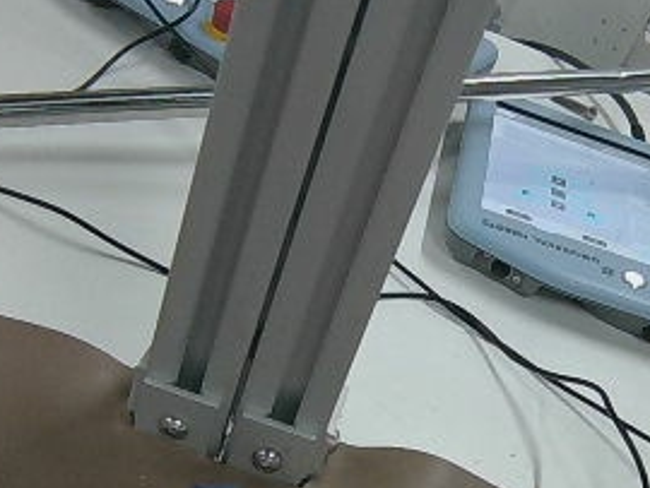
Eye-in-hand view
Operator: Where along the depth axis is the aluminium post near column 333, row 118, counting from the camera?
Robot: The distance between the lens and the aluminium post near column 333, row 118 is 31.2 cm.
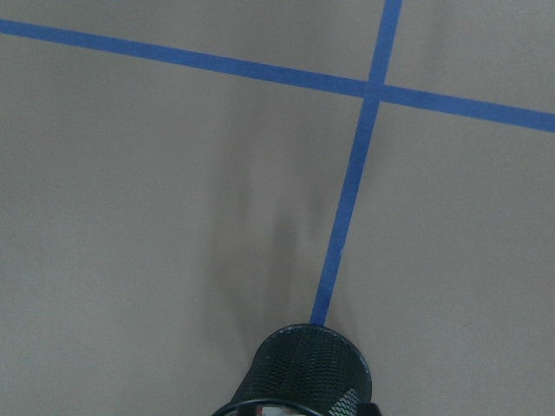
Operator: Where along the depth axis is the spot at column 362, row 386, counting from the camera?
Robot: The distance between the lens and the spot at column 362, row 386 is 24.4 cm.
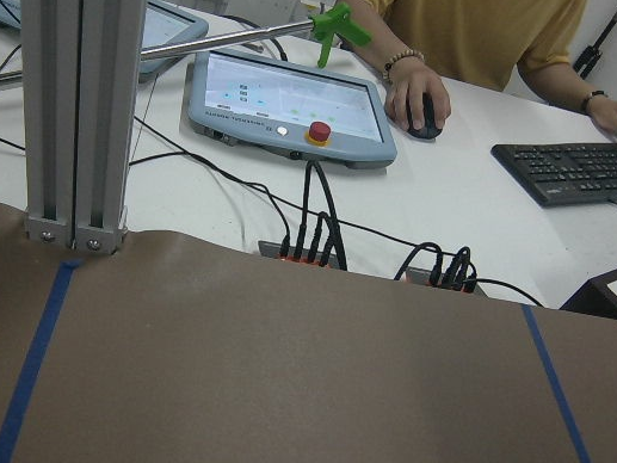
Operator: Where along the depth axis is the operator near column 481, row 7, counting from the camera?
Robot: The distance between the lens and the operator near column 481, row 7 is 114.7 cm.
